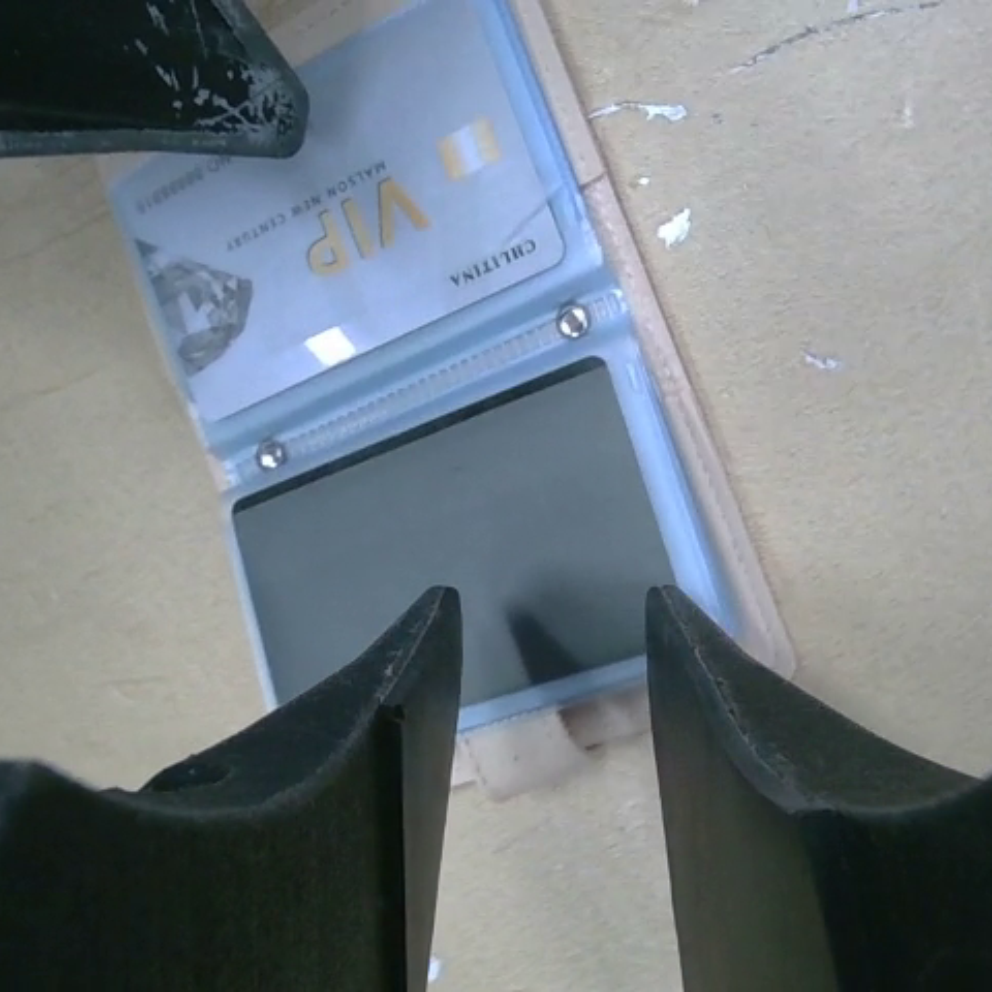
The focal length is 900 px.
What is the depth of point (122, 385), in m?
0.20
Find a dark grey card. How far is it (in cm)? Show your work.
Pixel: (497, 507)
Edge pixels: (409, 434), (494, 700)
Size in pixels = √((494 - 409)² + (700 - 434)²) = 279 px
True size ≈ 5.7 cm
Distance from the camera = focal length × true size / size in pixels = 900 × 5.7 / 279 = 18.4 cm
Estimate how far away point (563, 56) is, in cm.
17.1
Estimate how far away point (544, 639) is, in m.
0.18
